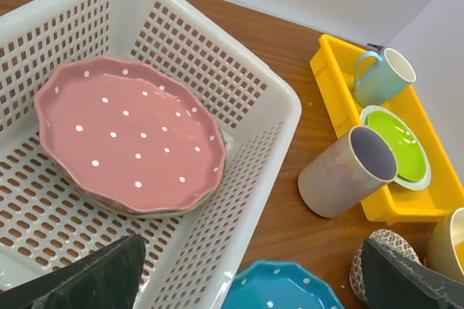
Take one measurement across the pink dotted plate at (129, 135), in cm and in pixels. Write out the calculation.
Actual size: about 19.1 cm
Edges: (55, 72), (205, 198)
Size in pixels = sqrt((205 - 55)^2 + (198 - 72)^2) = 196 px
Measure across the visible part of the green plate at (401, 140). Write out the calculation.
Actual size: about 15.0 cm
Edges: (379, 111), (421, 179)
Size in pixels = sqrt((421 - 379)^2 + (179 - 111)^2) = 80 px
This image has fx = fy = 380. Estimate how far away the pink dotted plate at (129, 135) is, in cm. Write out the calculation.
Distance from the camera = focal length * actual size / size in pixels = 380 * 19.1 / 196 = 37.0 cm
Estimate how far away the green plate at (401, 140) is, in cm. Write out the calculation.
Distance from the camera = focal length * actual size / size in pixels = 380 * 15.0 / 80 = 71.2 cm
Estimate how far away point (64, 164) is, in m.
0.323
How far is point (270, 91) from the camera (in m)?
0.471
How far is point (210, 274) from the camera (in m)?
0.305
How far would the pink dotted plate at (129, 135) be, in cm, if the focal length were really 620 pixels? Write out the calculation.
Distance from the camera = focal length * actual size / size in pixels = 620 * 19.1 / 196 = 60.4 cm
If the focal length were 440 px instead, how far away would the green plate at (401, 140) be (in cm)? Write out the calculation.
Distance from the camera = focal length * actual size / size in pixels = 440 * 15.0 / 80 = 82.5 cm
